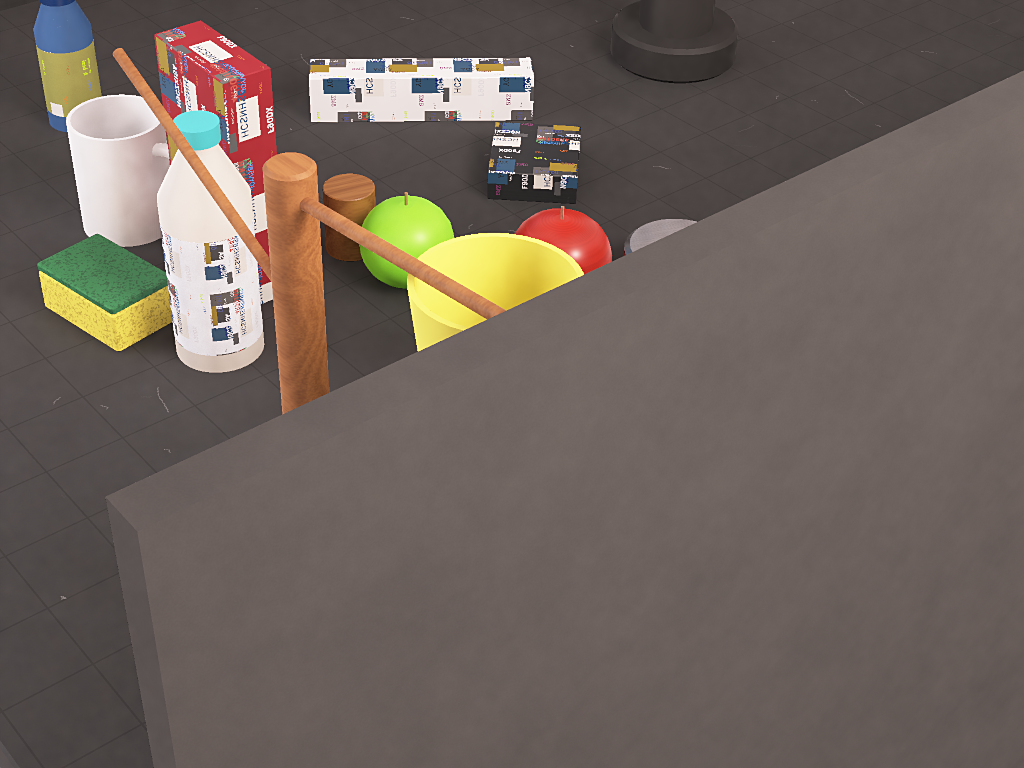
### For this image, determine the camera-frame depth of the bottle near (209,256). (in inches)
41.5 inches

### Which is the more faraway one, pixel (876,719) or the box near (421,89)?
the box near (421,89)

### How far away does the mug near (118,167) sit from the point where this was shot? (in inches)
47.0 inches

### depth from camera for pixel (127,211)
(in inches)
48.0 inches

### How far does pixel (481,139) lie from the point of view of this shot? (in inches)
54.6 inches

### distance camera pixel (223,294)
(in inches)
42.4 inches

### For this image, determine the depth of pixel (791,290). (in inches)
26.0 inches

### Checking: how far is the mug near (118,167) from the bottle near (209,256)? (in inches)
7.3 inches

